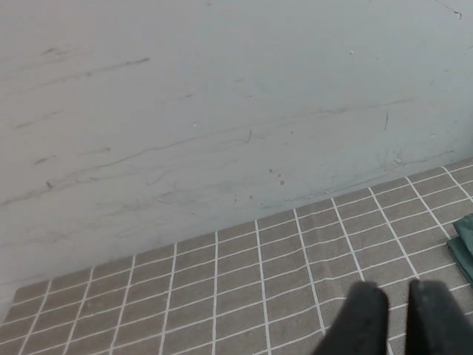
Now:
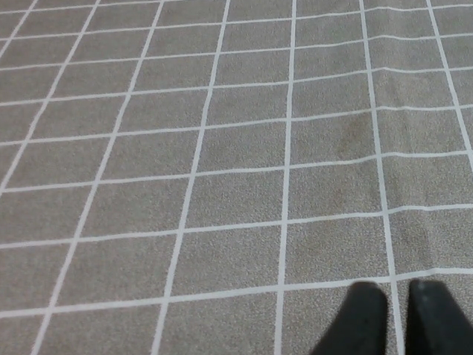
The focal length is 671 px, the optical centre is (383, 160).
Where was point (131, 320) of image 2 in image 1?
out of view
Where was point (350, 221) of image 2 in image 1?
out of view
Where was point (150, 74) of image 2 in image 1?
out of view
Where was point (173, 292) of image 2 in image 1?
out of view
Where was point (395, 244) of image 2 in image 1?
out of view
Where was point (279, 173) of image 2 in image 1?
out of view
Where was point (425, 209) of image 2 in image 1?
out of view
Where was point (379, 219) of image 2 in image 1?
out of view
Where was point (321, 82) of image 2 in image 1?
out of view
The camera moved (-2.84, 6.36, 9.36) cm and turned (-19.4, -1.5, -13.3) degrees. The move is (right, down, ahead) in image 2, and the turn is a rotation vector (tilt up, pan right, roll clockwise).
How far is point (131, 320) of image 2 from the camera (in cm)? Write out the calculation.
In image 1: out of view, so can't triangulate
Estimated depth ≈ 27.8 cm
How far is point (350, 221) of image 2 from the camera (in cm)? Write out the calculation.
In image 1: out of view, so can't triangulate
Estimated depth ≈ 31.6 cm
